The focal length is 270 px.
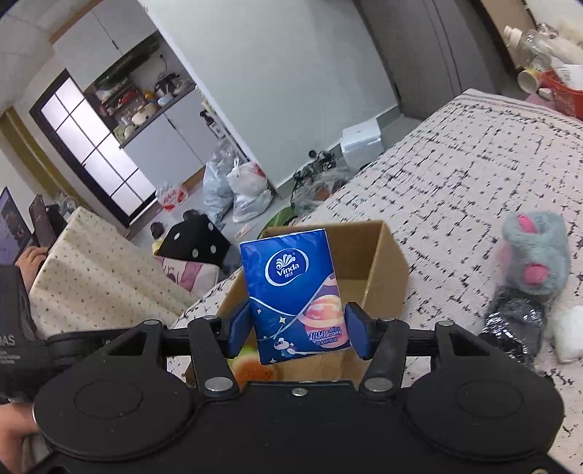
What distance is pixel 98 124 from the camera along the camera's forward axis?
2041 mm

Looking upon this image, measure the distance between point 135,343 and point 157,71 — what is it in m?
2.940

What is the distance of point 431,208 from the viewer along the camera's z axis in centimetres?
32.9

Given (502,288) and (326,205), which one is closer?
(502,288)

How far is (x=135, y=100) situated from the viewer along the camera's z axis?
6.686 ft

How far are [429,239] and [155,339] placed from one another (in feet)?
1.008

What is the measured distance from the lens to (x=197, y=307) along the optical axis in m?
0.414

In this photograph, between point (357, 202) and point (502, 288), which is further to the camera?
point (357, 202)

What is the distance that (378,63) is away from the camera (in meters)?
1.247

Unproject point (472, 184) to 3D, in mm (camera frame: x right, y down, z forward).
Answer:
(238, -77, 315)

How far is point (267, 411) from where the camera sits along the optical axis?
0.159ft

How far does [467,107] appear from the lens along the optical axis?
1.358 ft

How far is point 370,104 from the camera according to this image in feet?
4.446

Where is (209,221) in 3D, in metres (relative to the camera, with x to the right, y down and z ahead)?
(-0.426, -0.087, 1.246)

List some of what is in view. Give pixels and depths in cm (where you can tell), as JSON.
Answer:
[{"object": "open cardboard box", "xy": [379, 263], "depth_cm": 21.0}, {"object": "pocket tissue pack", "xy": [296, 294], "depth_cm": 13.0}, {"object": "grey-blue plush slipper", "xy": [536, 257]}]

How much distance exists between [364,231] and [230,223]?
1.341m

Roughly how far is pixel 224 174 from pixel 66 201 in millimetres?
1917

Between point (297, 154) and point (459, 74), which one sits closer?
point (459, 74)
